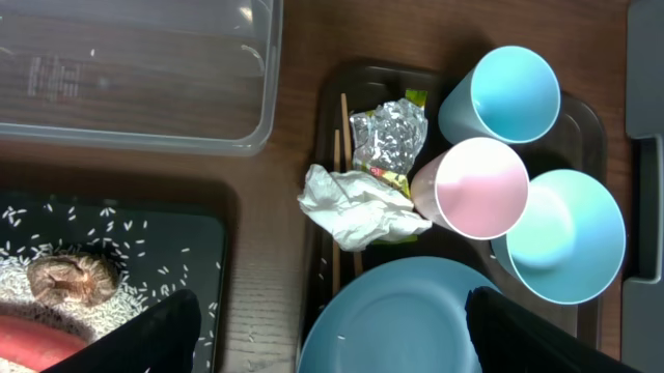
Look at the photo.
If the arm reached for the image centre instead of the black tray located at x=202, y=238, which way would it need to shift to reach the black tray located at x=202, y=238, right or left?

left

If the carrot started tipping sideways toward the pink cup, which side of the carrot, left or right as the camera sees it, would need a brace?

right

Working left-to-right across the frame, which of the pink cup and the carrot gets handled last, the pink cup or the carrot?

the pink cup

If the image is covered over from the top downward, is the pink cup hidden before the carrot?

yes

